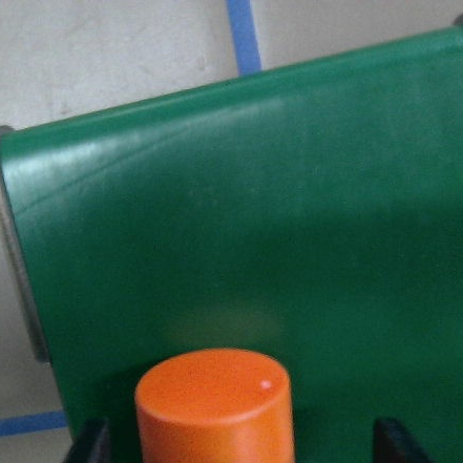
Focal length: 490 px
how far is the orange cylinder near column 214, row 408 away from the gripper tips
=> Around 32 mm to the orange cylinder near column 214, row 408.
